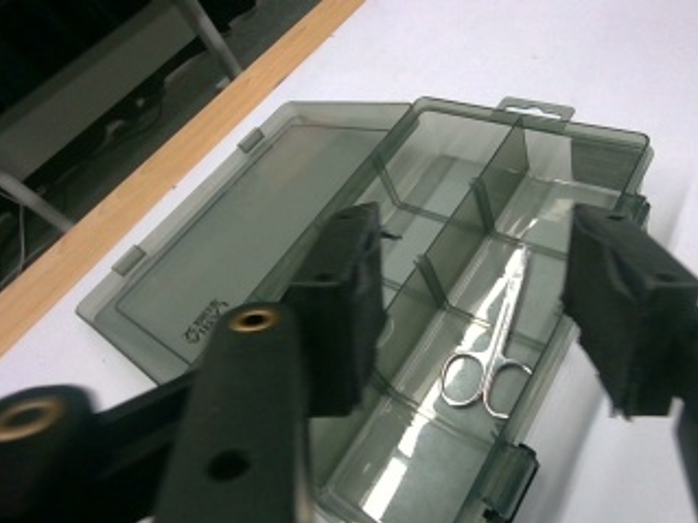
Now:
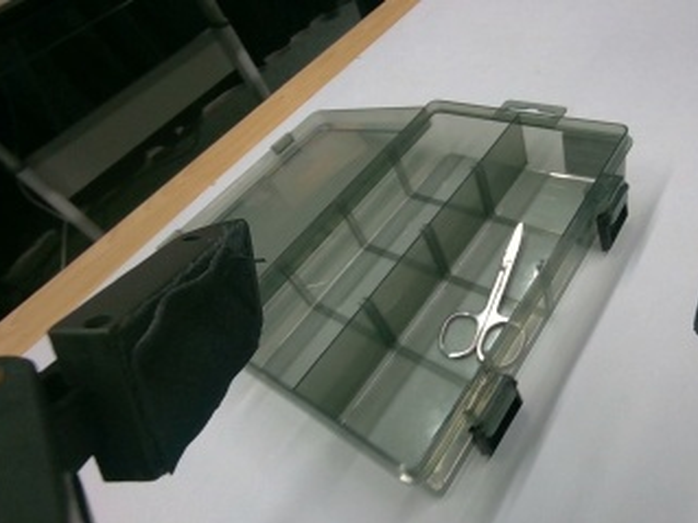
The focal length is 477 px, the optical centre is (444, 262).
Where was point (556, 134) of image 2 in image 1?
[564, 140]
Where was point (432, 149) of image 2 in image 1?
[420, 150]
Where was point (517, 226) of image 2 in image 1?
[521, 247]
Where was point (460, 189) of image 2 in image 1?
[459, 208]
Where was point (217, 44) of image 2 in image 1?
[176, 9]
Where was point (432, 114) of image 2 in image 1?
[420, 113]
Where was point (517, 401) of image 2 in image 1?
[535, 471]
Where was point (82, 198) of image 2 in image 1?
[37, 179]
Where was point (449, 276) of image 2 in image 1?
[447, 306]
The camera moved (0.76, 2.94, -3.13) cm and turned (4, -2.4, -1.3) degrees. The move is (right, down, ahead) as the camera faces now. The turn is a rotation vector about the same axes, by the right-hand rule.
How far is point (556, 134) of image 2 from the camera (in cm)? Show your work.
Same point in image 1: (564, 140)
Lens distortion: small
With the camera's turn undone = (564, 140) rotated by (-4, 2.4, 1.3) degrees = (586, 177)
Disparity in y = 177 − 134 = 43 px
Pixels from centre = 177 − 262 = -85 px
Depth = (focal length × move down − pixels from centre × move ahead) ÷ disparity = (477 × 2.94 − (-85) × (-3.13)) ÷ 43 = (1402.38 − 266.05) ÷ 43 = 1136.33 ÷ 43 = 26.4 cm
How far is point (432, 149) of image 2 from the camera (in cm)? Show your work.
Same point in image 1: (420, 150)
Lens distortion: small
With the camera's turn undone = (420, 150) rotated by (-4, 2.4, 1.3) degrees = (442, 184)
Disparity in y = 184 − 149 = 35 px
Pixels from centre = 184 − 262 = -78 px
Depth = (focal length × move down − pixels from centre × move ahead) ÷ disparity = (477 × 2.94 − (-78) × (-3.13)) ÷ 35 = (1402.38 − 244.14) ÷ 35 = 1158.24 ÷ 35 = 33.1 cm
